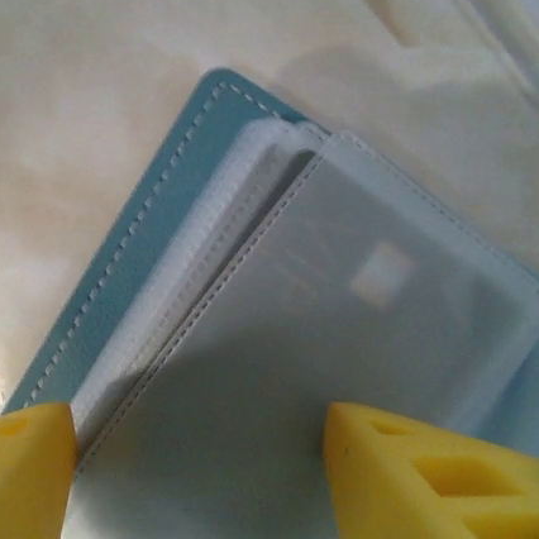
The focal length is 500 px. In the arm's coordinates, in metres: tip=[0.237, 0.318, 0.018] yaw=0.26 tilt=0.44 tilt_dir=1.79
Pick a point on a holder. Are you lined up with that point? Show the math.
Holder: at (299, 349)
Going straight down, the gripper lands at: (200, 428)
Offset right in the picture ≈ 0.018 m
Offset up in the picture ≈ 0.015 m
Picture right, in the arm's axes = (cos(yaw), sin(yaw)) = (cos(0.26), sin(0.26)) = (0.966, 0.257)
Picture up, in the arm's axes = (-sin(yaw), cos(yaw)) = (-0.257, 0.966)
Move = offset right × picture right + offset up × picture up = 0.018 × (0.966, 0.257) + 0.015 × (-0.257, 0.966) = (0.014, 0.019) m
Goal = tip + move = (0.237, 0.318) + (0.014, 0.019) = (0.251, 0.337) m
Length of the move = √(0.014² + 0.019²) = 0.024 m
Lined up (within 0.02 m)? 0.024 ≥ 0.02, so no
